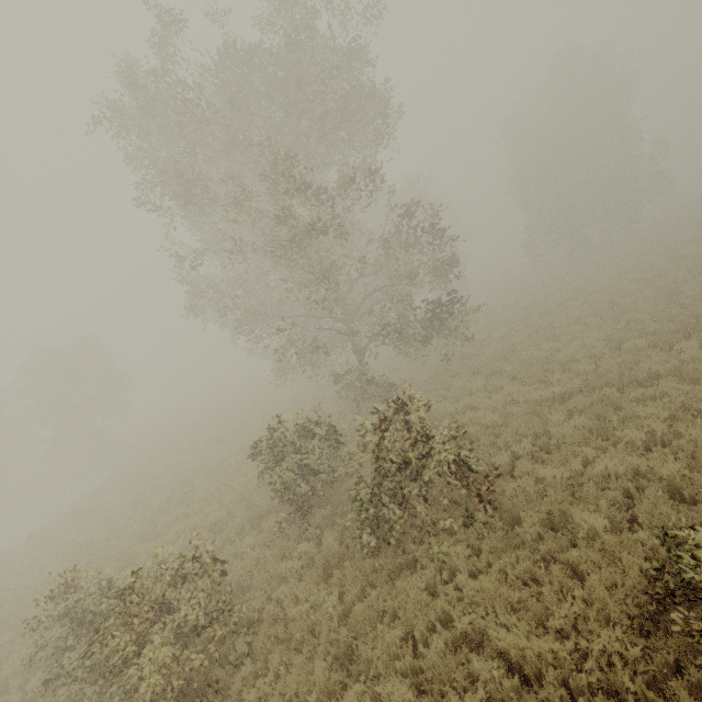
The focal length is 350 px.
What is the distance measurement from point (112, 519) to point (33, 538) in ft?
19.9

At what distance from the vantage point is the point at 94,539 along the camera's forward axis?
14.1 meters

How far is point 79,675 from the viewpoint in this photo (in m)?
6.57

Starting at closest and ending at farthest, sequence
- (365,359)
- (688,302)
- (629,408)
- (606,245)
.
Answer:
(629,408)
(688,302)
(365,359)
(606,245)

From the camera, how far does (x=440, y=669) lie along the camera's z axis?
191 inches

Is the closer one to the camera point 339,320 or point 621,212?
point 339,320

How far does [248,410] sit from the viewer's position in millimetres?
26484

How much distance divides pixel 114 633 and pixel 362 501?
14.4 ft

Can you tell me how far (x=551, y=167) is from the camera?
32406 mm

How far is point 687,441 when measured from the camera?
7.25 m

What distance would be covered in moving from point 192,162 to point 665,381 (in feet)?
59.1

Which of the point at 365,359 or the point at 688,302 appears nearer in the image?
the point at 688,302

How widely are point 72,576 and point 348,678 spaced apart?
651 centimetres

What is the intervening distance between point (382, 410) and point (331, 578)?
3.83 meters

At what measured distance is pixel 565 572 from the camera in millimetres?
5707

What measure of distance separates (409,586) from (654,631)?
335 cm

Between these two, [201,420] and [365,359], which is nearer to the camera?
[365,359]

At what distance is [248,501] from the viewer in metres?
12.1

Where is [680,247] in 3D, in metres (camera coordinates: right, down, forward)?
(20.67, -6.50, 22.02)

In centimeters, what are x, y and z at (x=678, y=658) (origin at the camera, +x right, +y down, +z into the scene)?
(391, 367, 419)

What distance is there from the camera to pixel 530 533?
6594 mm

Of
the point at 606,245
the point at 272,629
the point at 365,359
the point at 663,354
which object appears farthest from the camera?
the point at 606,245
